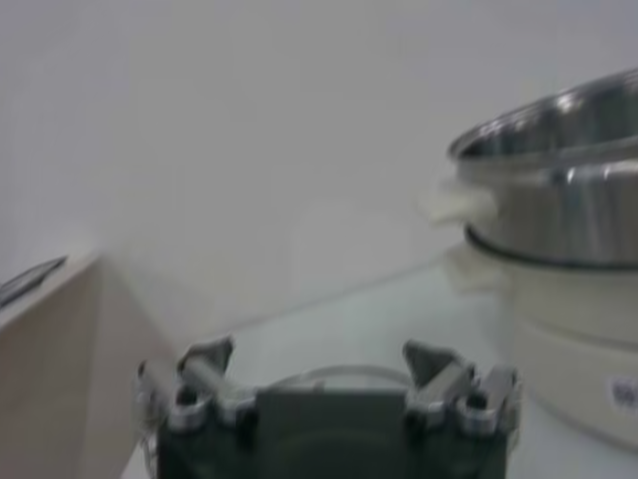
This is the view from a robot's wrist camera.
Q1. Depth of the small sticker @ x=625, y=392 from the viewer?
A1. 29.2 cm.

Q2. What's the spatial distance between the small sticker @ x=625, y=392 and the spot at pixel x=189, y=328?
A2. 61.7 cm.

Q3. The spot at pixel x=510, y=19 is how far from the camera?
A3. 62.1 cm.

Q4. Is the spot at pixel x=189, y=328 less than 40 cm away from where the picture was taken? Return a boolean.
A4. False

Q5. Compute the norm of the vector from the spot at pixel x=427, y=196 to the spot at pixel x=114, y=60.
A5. 51.8 cm.

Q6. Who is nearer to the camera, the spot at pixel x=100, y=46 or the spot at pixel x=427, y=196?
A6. The spot at pixel x=427, y=196.

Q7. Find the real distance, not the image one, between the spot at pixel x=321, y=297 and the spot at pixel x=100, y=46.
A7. 50.3 cm.

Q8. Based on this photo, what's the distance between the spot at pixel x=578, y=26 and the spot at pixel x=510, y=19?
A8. 9.6 cm.

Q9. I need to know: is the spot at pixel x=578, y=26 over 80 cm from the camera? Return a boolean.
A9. False

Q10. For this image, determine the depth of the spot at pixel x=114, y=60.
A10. 62.7 cm.

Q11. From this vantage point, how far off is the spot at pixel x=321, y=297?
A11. 72.3 cm.

